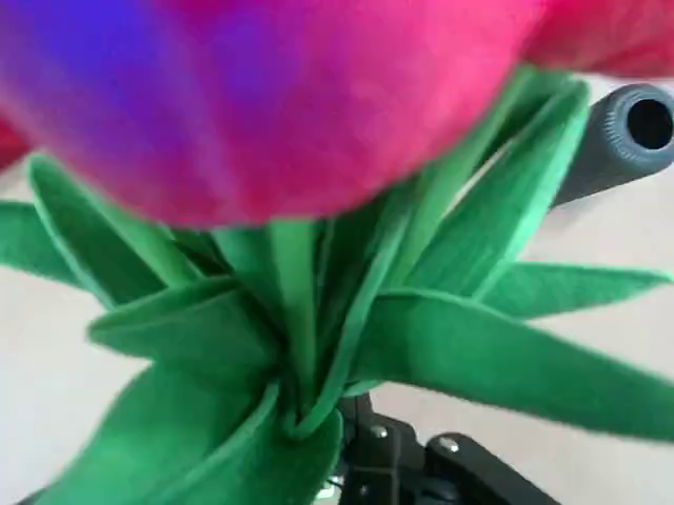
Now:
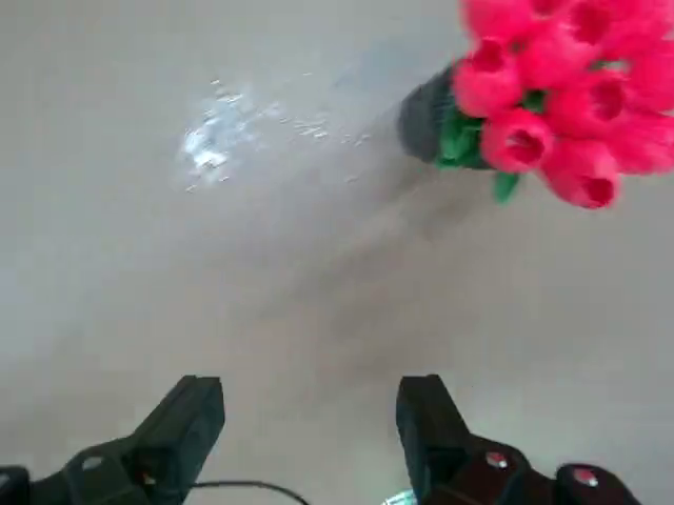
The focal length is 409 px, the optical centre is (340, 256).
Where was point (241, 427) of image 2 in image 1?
out of view
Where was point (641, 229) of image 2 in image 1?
out of view
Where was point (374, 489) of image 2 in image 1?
out of view
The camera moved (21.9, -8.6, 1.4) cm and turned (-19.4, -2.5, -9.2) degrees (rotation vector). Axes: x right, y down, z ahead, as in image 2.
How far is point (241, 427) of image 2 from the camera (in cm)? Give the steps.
Match in image 1: out of view, so can't triangulate
Depth: about 61.4 cm
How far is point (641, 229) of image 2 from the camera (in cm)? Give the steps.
Match in image 1: out of view, so can't triangulate
Depth: about 54.3 cm
